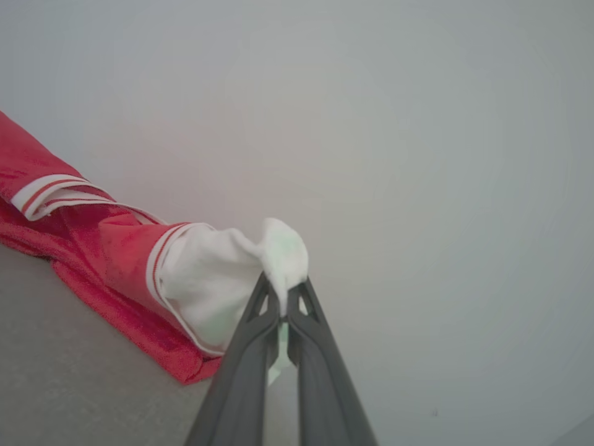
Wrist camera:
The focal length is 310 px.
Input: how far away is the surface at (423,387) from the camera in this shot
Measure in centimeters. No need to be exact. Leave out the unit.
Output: 30
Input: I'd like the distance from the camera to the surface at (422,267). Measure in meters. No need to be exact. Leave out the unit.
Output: 0.27
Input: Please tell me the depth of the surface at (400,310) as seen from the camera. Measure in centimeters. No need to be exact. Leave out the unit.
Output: 28
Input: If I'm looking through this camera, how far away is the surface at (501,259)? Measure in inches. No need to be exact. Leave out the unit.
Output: 10
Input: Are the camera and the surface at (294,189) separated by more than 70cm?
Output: No.
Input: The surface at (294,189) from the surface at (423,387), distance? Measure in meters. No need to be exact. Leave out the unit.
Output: 0.23
